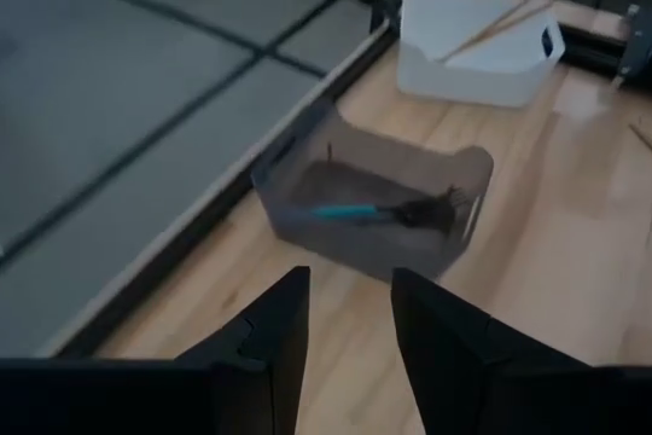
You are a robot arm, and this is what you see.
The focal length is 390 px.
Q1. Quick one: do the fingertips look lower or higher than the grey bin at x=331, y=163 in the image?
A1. lower

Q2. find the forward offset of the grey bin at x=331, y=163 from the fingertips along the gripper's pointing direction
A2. approximately 35.9cm

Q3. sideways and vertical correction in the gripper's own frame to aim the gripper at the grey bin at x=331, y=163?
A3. right: 0.1cm / down: 3.8cm

